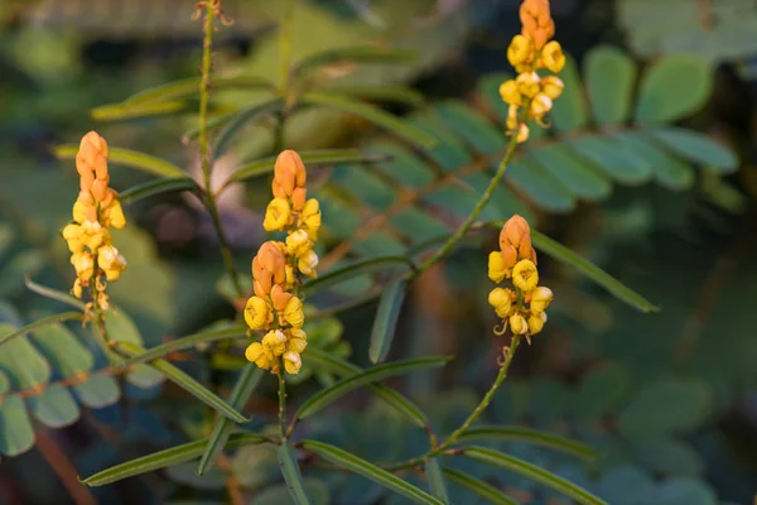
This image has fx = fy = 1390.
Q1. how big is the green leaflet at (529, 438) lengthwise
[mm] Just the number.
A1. 98

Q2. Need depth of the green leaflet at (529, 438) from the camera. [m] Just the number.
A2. 1.047

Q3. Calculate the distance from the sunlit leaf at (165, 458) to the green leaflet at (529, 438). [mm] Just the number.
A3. 280

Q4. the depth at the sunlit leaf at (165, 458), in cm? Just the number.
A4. 93.5

